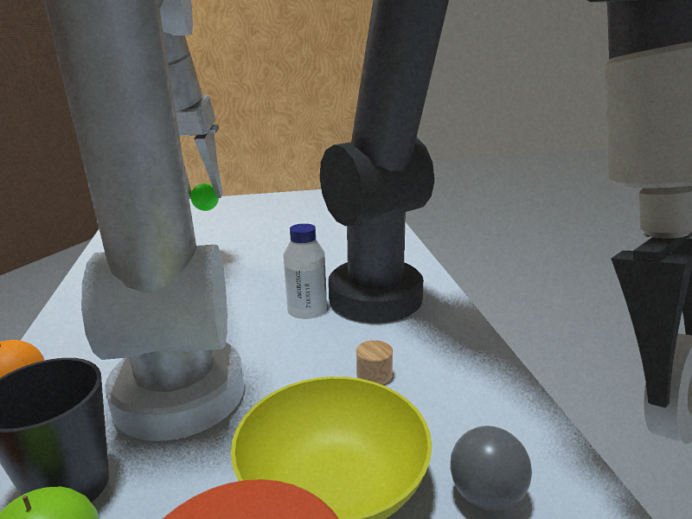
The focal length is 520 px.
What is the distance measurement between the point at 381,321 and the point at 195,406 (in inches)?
9.64

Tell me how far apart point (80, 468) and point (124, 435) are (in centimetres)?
8.5

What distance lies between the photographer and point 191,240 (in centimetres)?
42.5

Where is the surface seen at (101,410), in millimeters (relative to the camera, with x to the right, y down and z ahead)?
(-178, 110, 381)

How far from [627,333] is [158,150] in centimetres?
226.7

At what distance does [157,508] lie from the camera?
0.39m

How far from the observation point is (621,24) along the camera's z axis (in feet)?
0.96

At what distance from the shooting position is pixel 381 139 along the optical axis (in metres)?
0.53

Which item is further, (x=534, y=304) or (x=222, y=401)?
(x=534, y=304)

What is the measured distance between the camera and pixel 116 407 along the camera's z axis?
44.2 cm

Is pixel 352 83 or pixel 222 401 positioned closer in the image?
pixel 222 401

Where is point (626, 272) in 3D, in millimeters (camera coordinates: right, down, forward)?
(164, 8, 307)

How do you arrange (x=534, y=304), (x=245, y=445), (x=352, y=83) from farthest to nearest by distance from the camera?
(x=534, y=304) > (x=352, y=83) > (x=245, y=445)

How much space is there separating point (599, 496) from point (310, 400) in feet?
0.76

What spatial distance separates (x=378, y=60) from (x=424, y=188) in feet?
0.51

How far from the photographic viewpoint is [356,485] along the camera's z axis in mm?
395

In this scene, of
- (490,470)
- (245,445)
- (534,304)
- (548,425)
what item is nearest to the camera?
(490,470)

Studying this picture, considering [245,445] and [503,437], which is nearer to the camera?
[503,437]

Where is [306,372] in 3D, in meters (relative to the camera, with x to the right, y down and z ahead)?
(-0.040, 0.114, 0.531)

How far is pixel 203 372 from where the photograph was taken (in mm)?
467

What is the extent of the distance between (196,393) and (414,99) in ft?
1.12

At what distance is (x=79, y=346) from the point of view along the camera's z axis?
1.914 feet

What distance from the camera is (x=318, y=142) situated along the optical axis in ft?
3.54
